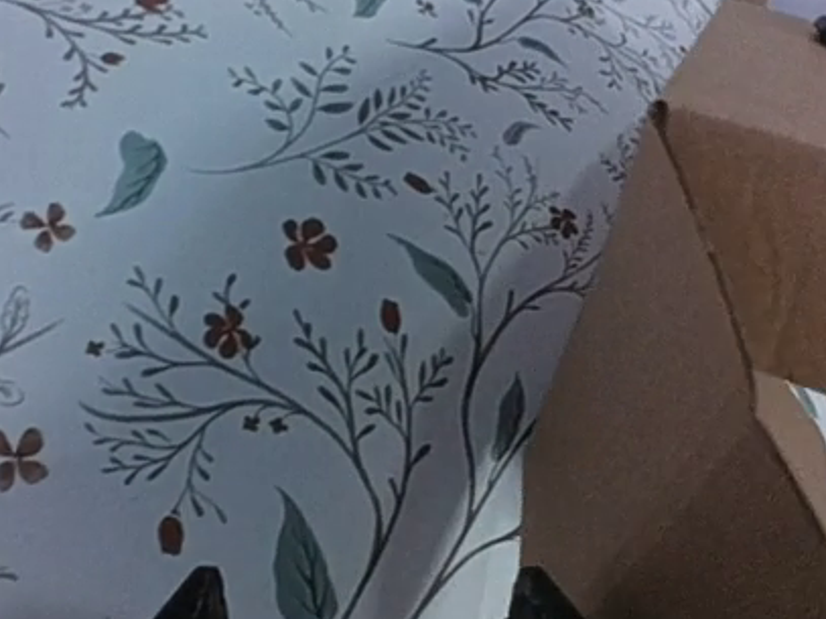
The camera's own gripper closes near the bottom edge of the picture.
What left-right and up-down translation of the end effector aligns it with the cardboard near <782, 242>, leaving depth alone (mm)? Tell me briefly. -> 72 millimeters to the right and 43 millimeters up, roughly.
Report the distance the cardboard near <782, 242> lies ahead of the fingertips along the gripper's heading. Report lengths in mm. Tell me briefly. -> Roughly 35 millimeters ahead of the tips.
